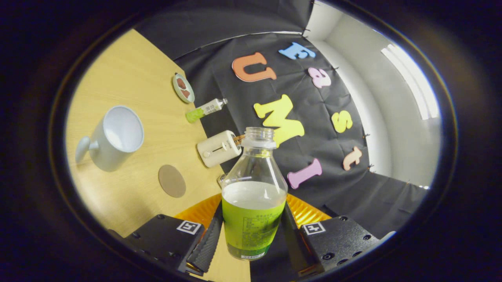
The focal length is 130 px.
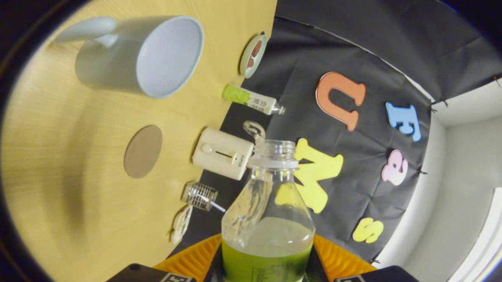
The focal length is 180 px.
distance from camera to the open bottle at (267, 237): 8.8 centimetres
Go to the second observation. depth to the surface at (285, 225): 9.2 centimetres
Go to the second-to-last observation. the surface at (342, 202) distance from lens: 72.4 centimetres
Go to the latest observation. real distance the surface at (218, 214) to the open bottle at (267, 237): 77.9 centimetres
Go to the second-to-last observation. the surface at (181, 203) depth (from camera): 27.4 centimetres
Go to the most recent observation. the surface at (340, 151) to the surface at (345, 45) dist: 73.0 centimetres
